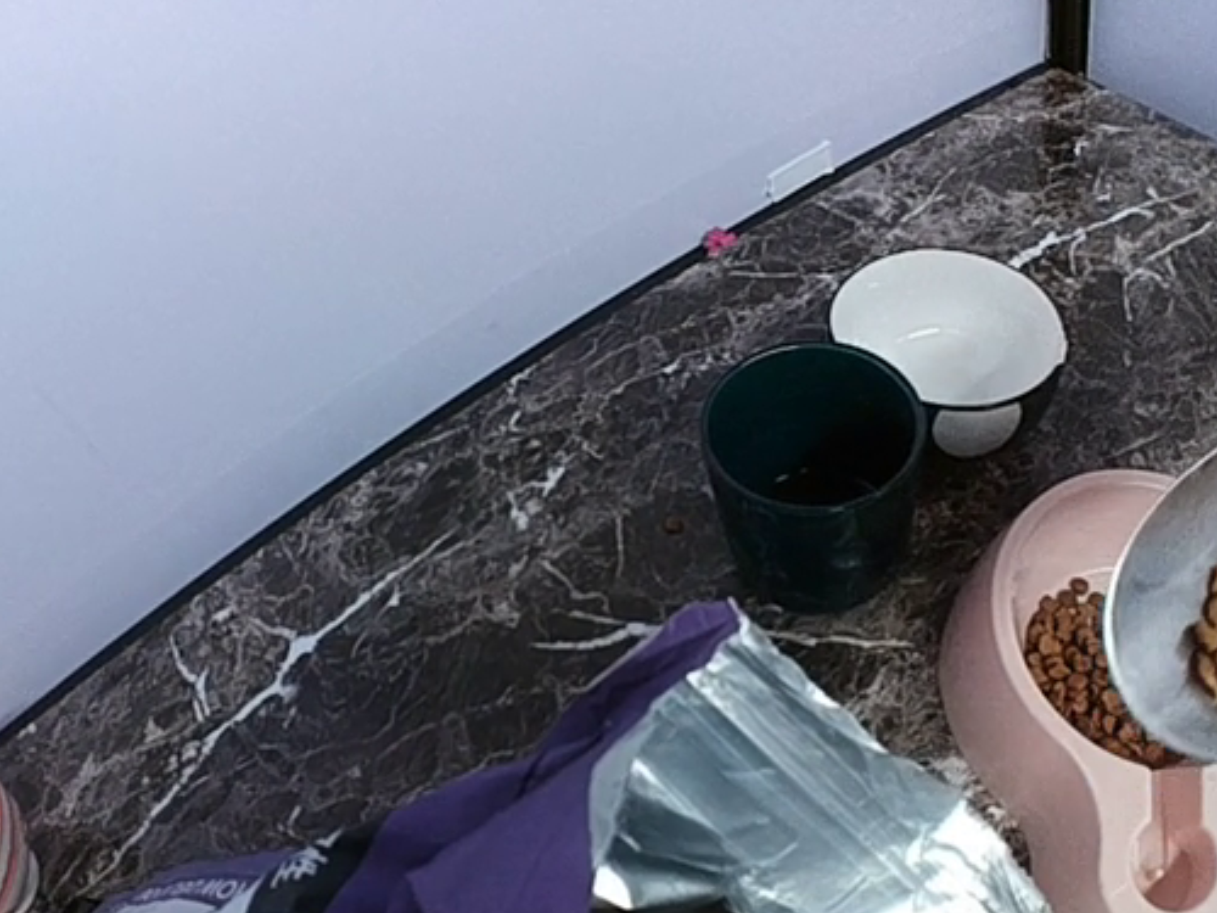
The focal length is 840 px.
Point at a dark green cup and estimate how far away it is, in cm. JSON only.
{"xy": [811, 429], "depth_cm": 35.1}
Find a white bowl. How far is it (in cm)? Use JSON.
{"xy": [967, 327], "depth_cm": 36.5}
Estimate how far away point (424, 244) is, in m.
0.444
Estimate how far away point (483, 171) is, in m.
0.430
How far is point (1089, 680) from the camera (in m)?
0.274
